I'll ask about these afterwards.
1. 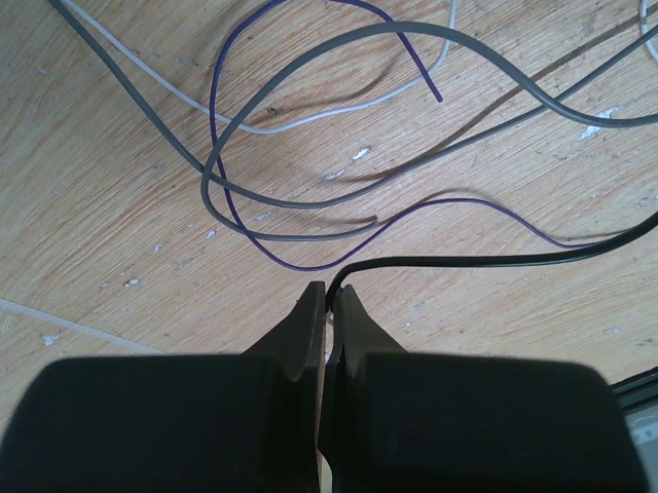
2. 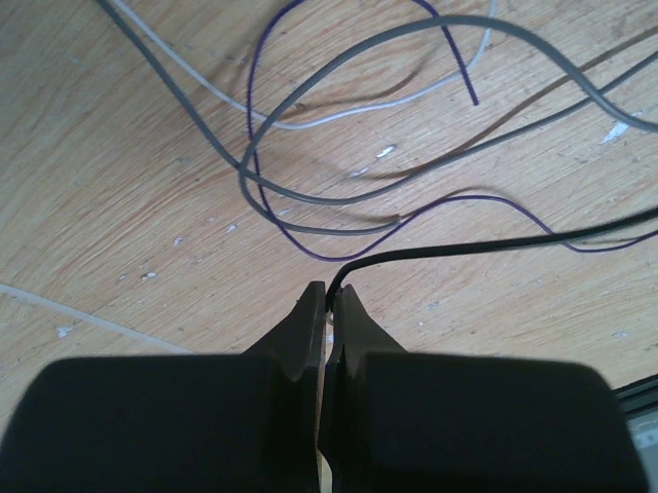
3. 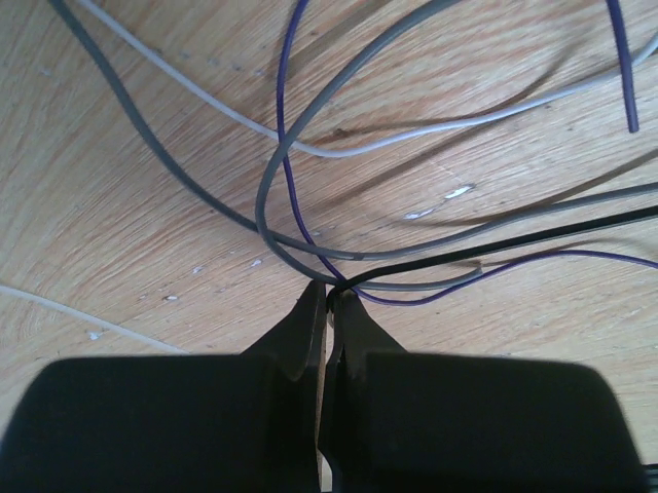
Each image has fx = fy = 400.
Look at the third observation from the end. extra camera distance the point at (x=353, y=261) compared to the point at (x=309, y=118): 5.1 cm.
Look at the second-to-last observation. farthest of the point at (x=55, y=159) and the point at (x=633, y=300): The point at (x=633, y=300).
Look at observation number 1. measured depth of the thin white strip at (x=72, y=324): 21.7 cm.
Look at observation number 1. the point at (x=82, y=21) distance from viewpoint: 13.2 cm.
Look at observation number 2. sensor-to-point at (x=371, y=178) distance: 18.2 cm.
